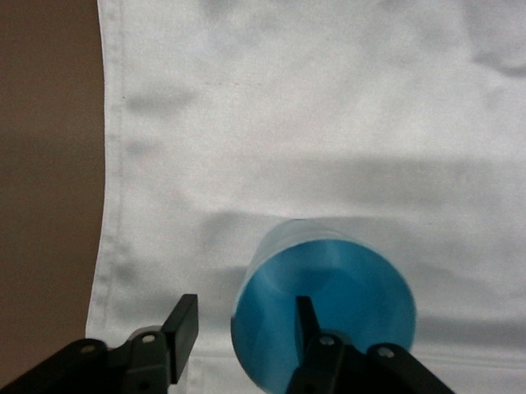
(1) From fingertips to the blue cup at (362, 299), what's the distance? In inches, please. Reply in plain English.
Solution: The blue cup sits 2.5 inches from the gripper's fingertips.
